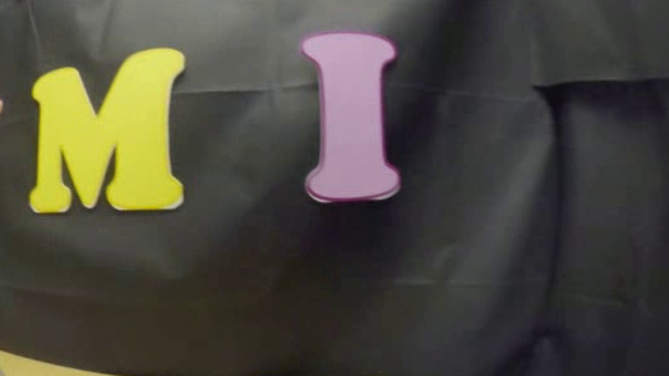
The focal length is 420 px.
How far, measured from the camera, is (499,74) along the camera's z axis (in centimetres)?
78.3

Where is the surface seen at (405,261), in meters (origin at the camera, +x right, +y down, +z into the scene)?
(0.131, 0.147, 0.745)

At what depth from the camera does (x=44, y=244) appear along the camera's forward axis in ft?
2.206

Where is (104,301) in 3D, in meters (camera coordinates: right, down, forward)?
(-0.437, 0.230, 0.682)

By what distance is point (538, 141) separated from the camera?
2.594ft

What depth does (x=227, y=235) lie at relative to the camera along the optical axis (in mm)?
697

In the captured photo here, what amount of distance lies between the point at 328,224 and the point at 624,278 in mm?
582

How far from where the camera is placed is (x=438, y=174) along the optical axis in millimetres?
753

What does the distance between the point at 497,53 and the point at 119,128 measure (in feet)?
2.456

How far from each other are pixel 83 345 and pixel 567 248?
40.34 inches

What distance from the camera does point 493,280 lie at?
0.769 metres

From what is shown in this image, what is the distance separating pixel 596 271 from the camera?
0.700 metres

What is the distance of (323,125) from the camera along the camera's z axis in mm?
717

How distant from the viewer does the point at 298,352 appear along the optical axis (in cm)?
72.2

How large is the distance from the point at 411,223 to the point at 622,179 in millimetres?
434

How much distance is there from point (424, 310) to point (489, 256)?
0.568ft

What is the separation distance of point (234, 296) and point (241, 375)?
0.187 metres

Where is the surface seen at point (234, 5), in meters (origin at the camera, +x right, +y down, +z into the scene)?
(-0.175, -0.398, 0.710)
